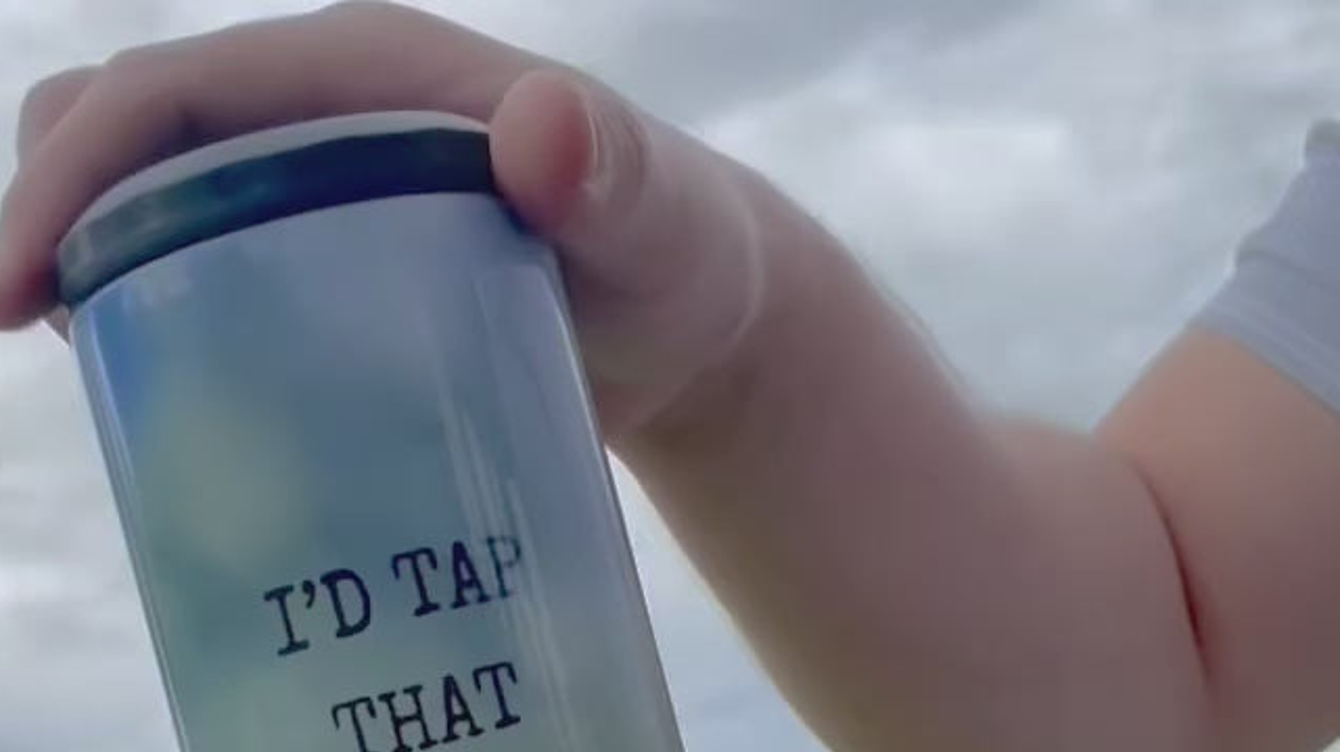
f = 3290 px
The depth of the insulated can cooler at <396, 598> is 47.8 cm.
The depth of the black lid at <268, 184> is 48.0 cm.
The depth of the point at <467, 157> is 49.6 cm.
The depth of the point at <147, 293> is 48.7 cm.
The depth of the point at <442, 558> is 48.0 cm.
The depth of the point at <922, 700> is 70.8 cm.
